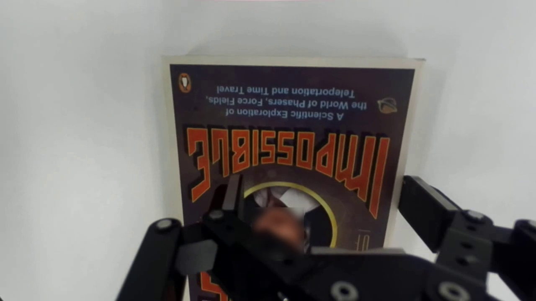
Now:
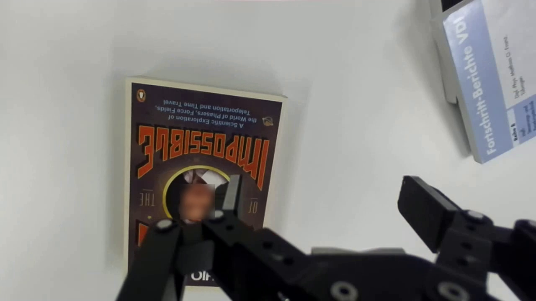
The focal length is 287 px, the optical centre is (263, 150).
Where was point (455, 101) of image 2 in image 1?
out of view
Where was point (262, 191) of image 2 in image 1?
[378, 220]
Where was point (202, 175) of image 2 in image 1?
[281, 196]
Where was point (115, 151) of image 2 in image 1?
[162, 166]
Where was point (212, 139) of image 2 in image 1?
[293, 142]
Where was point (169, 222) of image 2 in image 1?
on the gripper
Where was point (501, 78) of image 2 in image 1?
out of view
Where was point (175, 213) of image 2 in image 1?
hidden
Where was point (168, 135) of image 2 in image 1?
[227, 139]
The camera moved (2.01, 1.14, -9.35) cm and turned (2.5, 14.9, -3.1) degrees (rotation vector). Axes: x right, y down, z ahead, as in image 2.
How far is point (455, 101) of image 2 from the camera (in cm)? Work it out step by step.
Match in image 1: out of view, so can't triangulate
Depth by eye: about 25.3 cm
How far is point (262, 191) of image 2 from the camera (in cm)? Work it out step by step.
Match in image 1: (378, 220)
Lens distortion: small
Corrected for the turn = (378, 220) rotated by (-2.5, -14.9, 3.1) degrees = (295, 232)
Shift in y = 232 - 191 = 41 px
Pixels from centre = 232 - 150 = 82 px
Depth = (focal length * move down - pixels from centre * move ahead) / shift = (287 * 1.14 - 82 * (-9.35)) / 41 = (327.18 - (-766.7)) / 41 = 1093.88 / 41 = 26.7 cm
